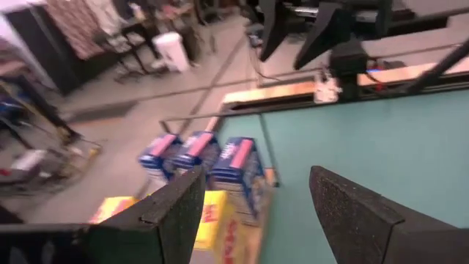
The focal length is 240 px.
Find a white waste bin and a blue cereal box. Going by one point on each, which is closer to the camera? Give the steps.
White waste bin: pixel (168, 40), depth ≈ 398.0 cm
Blue cereal box: pixel (238, 174), depth ≈ 30.2 cm
Depths: 30.2 < 398.0
Answer: blue cereal box
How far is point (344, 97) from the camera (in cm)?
61.3
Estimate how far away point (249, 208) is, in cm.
33.9
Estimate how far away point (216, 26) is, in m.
5.702
